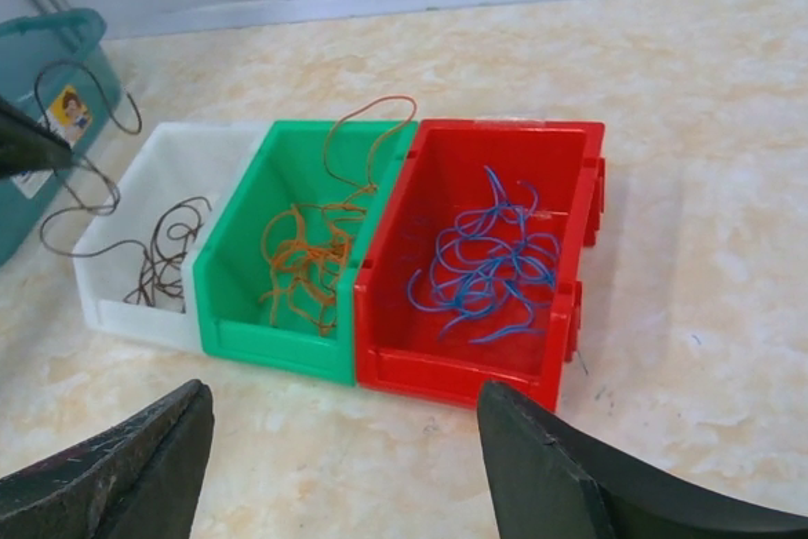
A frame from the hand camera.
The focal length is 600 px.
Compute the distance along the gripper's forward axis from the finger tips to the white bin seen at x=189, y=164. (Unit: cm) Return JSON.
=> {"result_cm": 36.1}
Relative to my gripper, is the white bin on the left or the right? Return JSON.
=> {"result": "left"}
